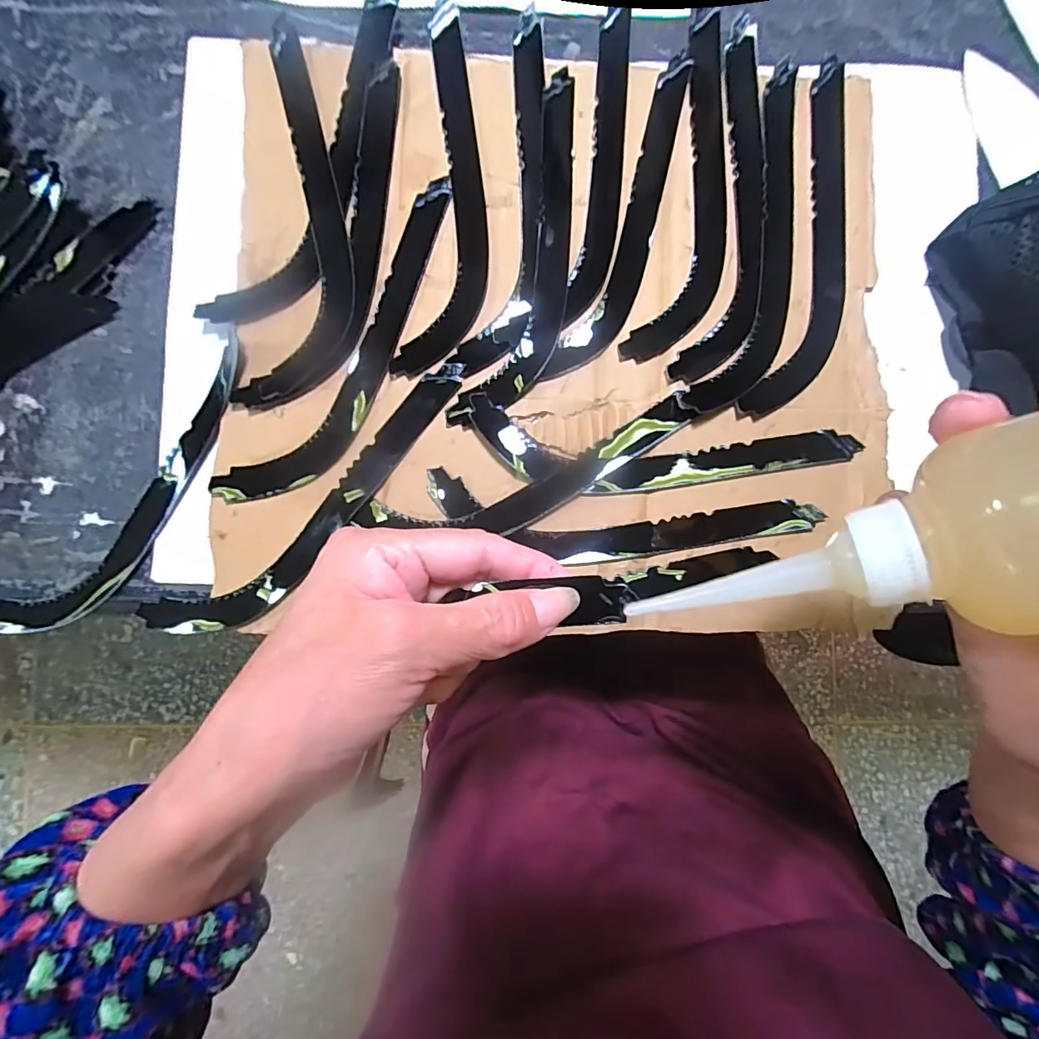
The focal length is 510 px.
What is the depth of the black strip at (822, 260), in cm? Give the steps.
Edge pixels: (842, 63), (761, 417)
Real size ≈ 20.8 cm
Apparent size = sqrt((842 - 761)^2 + (417 - 63)^2) = 363 px
Depth = focal length * real size / apparent size = 510 * 20.8 / 363 = 29.2 cm
